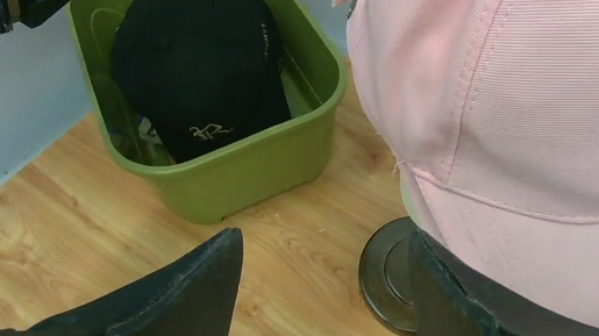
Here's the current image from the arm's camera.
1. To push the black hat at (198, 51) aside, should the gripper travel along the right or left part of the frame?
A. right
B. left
B. left
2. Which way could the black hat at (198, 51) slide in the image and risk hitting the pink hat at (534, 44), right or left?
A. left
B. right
B. right
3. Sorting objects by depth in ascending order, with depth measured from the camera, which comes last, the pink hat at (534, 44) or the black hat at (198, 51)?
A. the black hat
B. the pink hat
A. the black hat
